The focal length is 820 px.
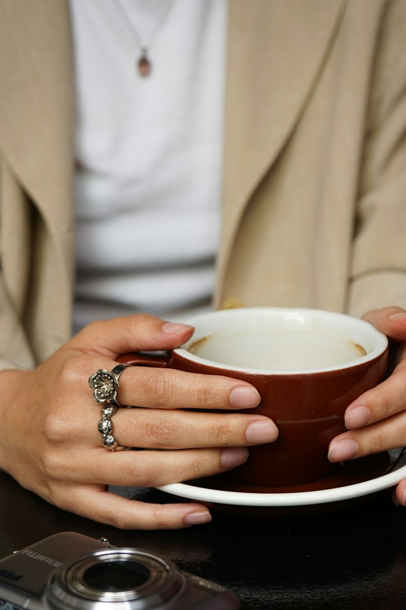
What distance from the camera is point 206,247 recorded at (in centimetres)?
112

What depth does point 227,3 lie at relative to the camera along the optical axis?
1.09 metres

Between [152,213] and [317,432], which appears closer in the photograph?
[317,432]

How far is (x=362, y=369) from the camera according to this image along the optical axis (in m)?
0.54

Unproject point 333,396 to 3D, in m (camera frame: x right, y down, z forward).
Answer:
(0.09, 0.06, 0.53)

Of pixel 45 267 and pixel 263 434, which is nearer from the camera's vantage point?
pixel 263 434

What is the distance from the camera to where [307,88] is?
41.1 inches

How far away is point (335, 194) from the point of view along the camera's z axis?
1043 mm

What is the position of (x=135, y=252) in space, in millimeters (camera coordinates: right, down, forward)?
(-90, -70, 1102)

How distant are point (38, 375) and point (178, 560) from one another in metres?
0.21

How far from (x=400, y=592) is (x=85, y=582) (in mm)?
186

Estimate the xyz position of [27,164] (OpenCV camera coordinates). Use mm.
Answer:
(-205, -164, 970)

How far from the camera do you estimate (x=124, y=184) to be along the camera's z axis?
1094mm

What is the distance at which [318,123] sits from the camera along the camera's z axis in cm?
106

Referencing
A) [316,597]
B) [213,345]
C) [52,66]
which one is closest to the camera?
[316,597]

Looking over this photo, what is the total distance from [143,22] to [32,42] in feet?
0.58

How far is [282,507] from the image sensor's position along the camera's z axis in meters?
0.52

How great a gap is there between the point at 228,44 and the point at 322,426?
2.19 feet

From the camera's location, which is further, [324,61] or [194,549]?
[324,61]

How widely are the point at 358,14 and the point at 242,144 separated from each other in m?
0.22

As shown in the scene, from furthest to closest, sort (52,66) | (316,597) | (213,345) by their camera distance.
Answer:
1. (52,66)
2. (213,345)
3. (316,597)

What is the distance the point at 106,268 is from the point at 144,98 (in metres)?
0.23

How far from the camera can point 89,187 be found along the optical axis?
109 cm
